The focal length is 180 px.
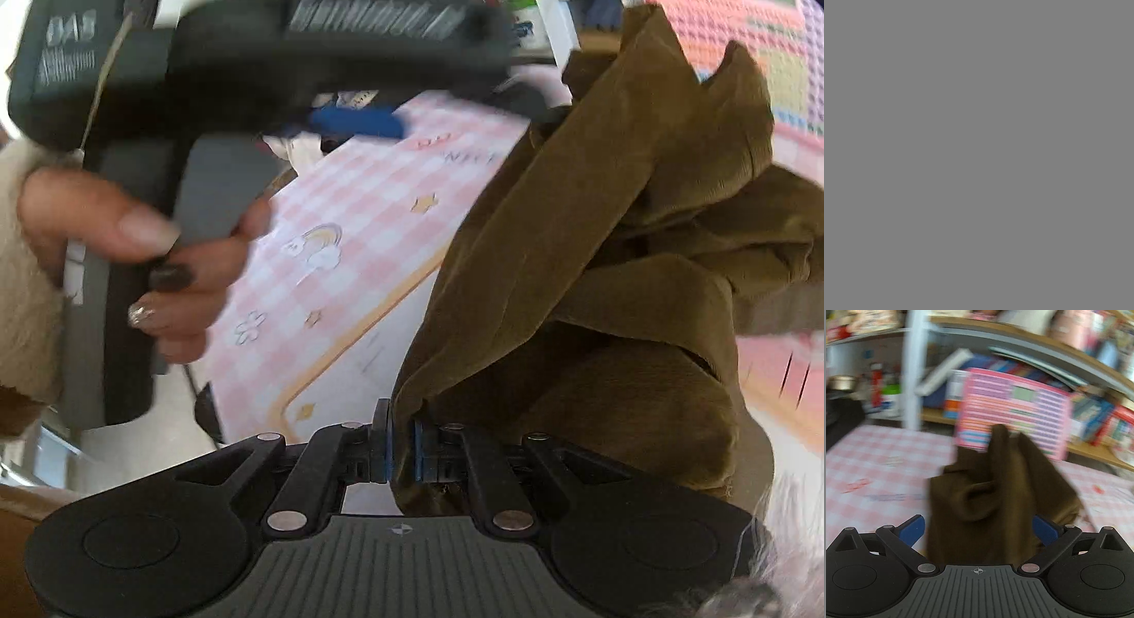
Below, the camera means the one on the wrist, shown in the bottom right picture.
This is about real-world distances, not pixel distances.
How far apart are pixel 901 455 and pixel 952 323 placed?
35.8 cm

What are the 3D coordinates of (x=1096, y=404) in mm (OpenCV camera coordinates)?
(395, -206, 482)

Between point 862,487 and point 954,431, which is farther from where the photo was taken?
point 954,431

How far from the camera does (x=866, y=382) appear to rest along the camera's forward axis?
541 millimetres

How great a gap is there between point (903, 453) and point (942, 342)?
19.25 inches

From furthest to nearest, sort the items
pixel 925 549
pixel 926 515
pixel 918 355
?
1. pixel 918 355
2. pixel 926 515
3. pixel 925 549

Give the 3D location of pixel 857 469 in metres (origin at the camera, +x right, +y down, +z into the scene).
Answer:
(-0.269, 0.008, 0.322)

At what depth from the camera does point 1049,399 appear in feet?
1.497

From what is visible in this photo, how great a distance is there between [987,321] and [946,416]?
29.5cm

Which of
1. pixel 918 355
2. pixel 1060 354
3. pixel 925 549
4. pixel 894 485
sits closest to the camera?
pixel 925 549

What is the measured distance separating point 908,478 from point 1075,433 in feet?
1.667

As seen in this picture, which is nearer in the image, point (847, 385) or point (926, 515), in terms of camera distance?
point (926, 515)

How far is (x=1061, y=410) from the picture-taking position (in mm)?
465

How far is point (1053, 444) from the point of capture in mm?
481

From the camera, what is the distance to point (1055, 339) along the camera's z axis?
1.111ft

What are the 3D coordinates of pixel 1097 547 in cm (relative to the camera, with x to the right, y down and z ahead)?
(5.6, 3.9, 6.3)

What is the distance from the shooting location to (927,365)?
52.8 cm

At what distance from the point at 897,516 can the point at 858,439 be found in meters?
0.304

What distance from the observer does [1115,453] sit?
22.02 inches

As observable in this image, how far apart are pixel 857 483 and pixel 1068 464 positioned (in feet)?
1.826

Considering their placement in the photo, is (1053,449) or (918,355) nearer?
(918,355)

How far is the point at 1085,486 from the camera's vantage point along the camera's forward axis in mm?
424

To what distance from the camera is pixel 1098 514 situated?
34.1 centimetres
